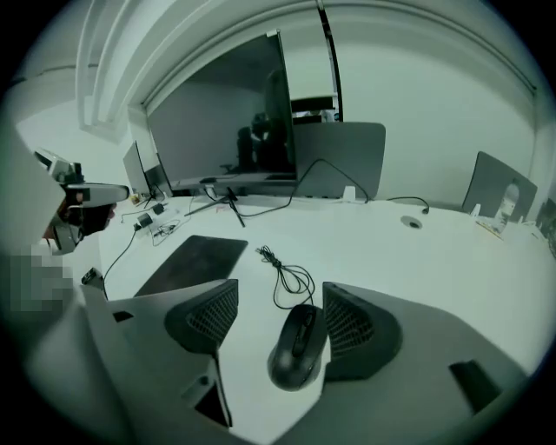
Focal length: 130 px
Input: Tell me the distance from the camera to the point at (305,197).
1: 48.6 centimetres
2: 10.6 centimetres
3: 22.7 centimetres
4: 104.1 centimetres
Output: 1
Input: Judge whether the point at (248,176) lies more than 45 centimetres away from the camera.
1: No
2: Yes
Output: 1
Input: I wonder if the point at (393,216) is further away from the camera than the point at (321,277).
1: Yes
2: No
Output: 1
